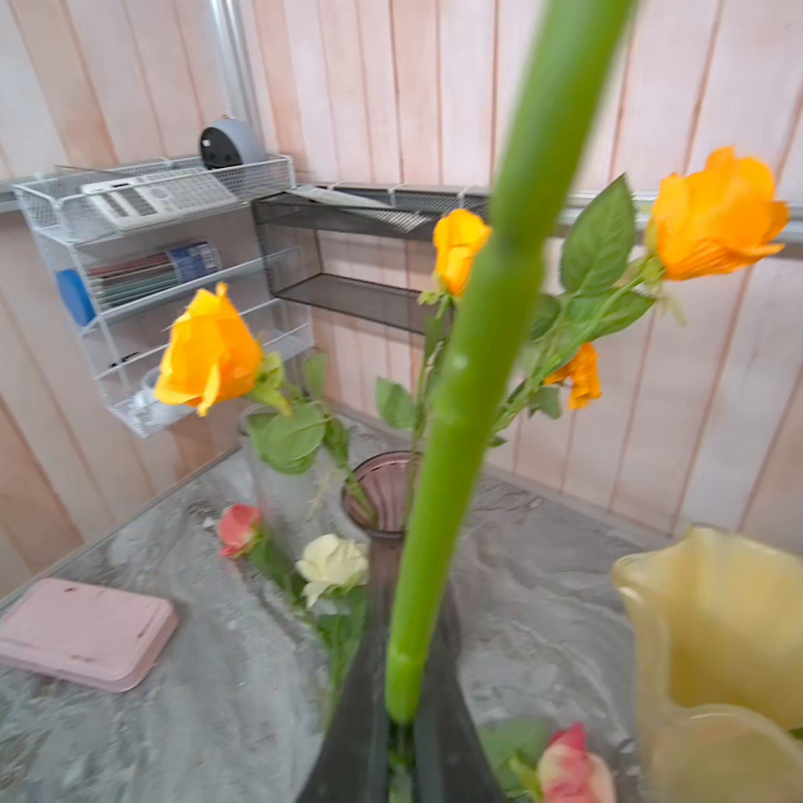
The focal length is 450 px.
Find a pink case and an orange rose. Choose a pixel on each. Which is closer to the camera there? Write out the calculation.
Pink case: at (83, 634), depth ≈ 51.0 cm
Orange rose: at (717, 221), depth ≈ 23.3 cm
Depths: 23.3 < 51.0
Closer to the camera: orange rose
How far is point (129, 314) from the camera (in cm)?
62.6
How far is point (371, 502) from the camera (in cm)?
38.3
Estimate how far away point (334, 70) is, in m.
0.688
